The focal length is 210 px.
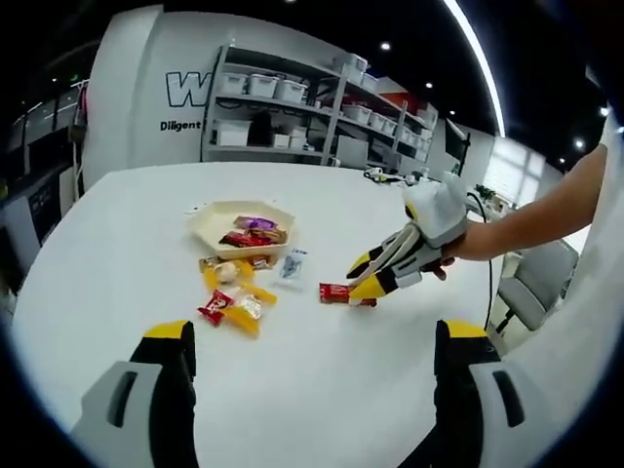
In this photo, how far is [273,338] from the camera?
220mm

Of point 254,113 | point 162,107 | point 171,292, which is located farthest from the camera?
point 254,113

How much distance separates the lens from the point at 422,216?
0.720ft

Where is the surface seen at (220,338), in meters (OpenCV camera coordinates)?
(-0.111, 0.122, 0.199)

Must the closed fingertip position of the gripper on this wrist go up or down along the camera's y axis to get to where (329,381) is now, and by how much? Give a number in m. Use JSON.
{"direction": "down", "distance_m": 0.110}

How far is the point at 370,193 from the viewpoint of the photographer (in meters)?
0.941

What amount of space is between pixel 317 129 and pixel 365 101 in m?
1.128

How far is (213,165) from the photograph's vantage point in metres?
0.886

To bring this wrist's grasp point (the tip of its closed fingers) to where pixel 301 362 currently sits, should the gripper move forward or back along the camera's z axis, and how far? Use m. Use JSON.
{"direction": "forward", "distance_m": 0.075}

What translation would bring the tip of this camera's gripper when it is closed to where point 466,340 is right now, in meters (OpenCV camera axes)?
(0.075, 0.001, -0.054)

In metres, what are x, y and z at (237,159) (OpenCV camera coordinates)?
(-1.035, -0.980, 2.453)

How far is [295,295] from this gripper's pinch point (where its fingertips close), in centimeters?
17.6

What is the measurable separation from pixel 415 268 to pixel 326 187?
0.675 m

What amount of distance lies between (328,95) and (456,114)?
13.835ft

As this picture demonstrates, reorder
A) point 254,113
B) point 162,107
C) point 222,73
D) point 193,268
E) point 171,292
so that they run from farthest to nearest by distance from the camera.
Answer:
point 254,113
point 162,107
point 222,73
point 193,268
point 171,292

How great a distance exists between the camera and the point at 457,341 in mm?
71

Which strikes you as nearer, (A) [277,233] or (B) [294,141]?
(A) [277,233]

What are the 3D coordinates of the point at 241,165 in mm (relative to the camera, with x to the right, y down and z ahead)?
(-383, -351, 967)

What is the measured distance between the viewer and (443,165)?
176.02 inches

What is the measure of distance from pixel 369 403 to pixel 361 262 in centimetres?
20.0

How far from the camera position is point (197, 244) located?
34.1 centimetres

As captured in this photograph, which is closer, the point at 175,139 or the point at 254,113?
the point at 175,139

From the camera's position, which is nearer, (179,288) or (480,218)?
(179,288)

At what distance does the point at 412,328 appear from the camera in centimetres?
26.9

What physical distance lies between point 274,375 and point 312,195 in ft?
2.027

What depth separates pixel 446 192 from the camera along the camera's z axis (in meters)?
0.191

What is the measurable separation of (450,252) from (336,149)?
8.611 feet
